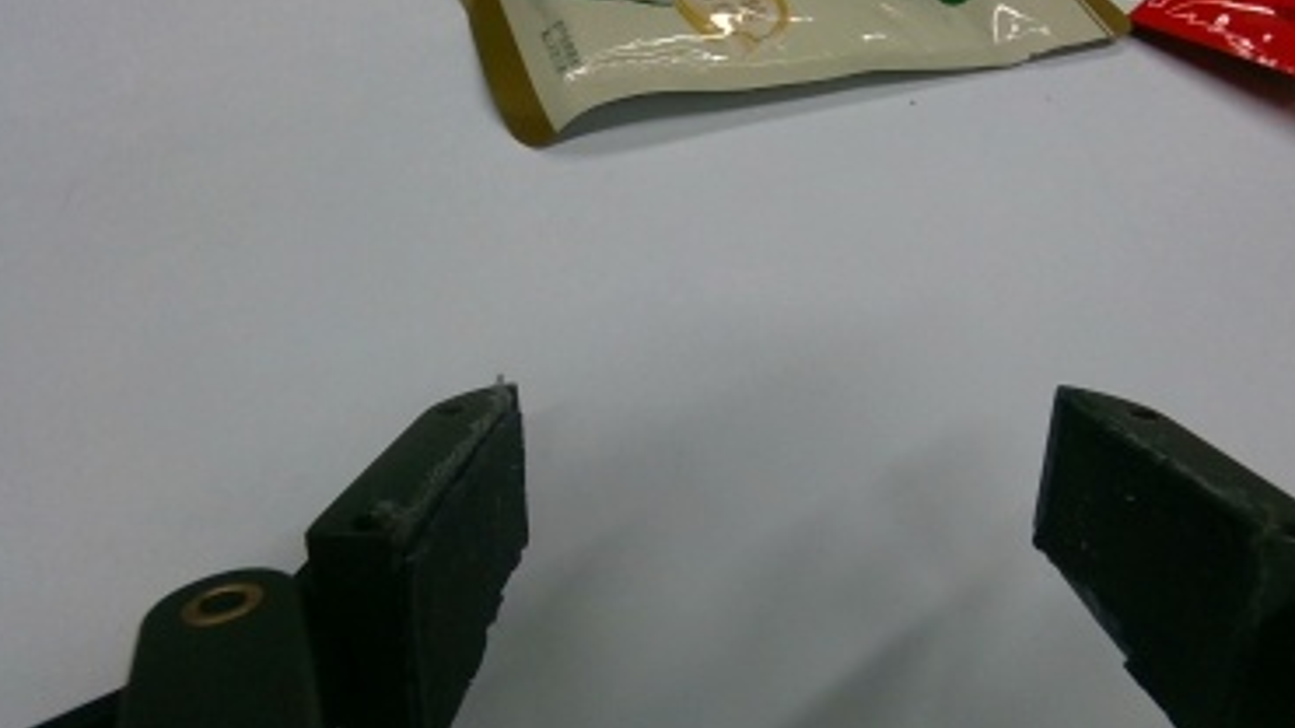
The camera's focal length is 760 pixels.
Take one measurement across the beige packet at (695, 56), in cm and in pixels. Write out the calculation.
Physical span ≈ 14.6 cm
Edge pixels: (481, 56), (1030, 56)
Apparent span = 1030 − 481 = 549 px
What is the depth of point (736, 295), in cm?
15.2
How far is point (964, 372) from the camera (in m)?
0.15
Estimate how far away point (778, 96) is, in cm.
18.9
